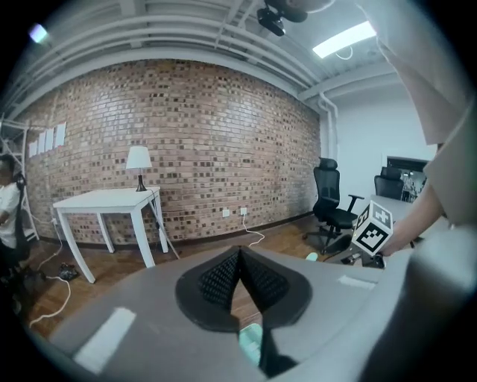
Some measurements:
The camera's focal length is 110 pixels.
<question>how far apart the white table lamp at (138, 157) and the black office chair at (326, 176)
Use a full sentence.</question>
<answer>distance from the white table lamp at (138, 157) to the black office chair at (326, 176) is roughly 83.2 inches</answer>
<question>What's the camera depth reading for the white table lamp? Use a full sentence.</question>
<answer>Measured from the camera, the white table lamp is 26.9 inches away.</answer>
